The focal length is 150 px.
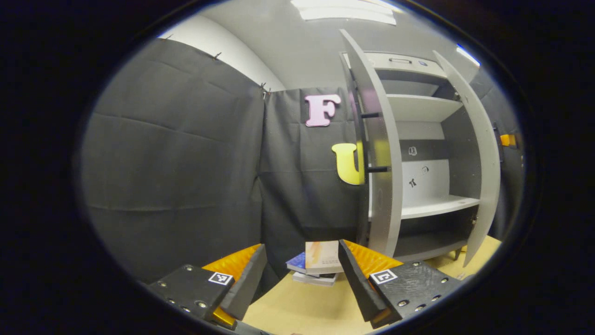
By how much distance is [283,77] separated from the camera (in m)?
2.488

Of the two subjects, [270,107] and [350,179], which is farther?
[270,107]

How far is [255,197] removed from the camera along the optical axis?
104.3 cm

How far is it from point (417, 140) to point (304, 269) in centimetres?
90.9

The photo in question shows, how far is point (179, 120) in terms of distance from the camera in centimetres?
53.5

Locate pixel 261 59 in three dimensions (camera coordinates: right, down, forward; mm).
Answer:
(-652, -2238, 1879)

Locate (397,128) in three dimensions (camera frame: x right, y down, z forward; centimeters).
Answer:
(52.5, -24.9, 62.5)

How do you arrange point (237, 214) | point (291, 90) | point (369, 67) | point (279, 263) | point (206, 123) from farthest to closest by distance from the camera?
point (291, 90)
point (279, 263)
point (237, 214)
point (206, 123)
point (369, 67)

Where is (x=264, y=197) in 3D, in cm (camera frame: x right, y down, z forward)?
(-26.0, 24.1, 110.5)

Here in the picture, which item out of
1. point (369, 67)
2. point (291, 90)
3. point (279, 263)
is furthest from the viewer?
point (291, 90)

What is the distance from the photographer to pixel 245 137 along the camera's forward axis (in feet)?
3.353

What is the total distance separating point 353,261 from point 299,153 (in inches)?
40.21

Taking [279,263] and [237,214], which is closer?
[237,214]

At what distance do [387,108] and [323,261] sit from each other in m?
0.667

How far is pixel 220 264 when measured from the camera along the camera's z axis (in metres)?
0.088

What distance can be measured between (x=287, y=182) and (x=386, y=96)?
0.950m

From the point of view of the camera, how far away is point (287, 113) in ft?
3.906

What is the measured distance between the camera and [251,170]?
1.043 meters

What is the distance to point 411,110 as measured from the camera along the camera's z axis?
47.7cm

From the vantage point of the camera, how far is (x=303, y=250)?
39.12 inches

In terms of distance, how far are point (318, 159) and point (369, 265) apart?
977 mm

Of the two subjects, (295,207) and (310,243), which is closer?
(310,243)

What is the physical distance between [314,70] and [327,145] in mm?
2257
